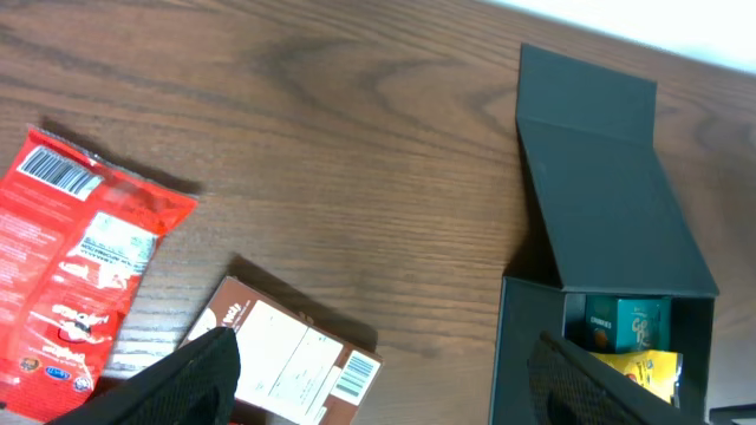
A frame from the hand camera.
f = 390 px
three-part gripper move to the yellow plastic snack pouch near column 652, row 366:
right: 0.266 m; down: 0.226 m; forward: 0.198 m
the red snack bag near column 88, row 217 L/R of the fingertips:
left
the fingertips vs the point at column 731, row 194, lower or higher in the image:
lower
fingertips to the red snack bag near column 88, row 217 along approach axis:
0.150 m
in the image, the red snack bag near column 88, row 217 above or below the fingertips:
above
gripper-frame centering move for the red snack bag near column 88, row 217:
left: 0.191 m; down: 0.040 m
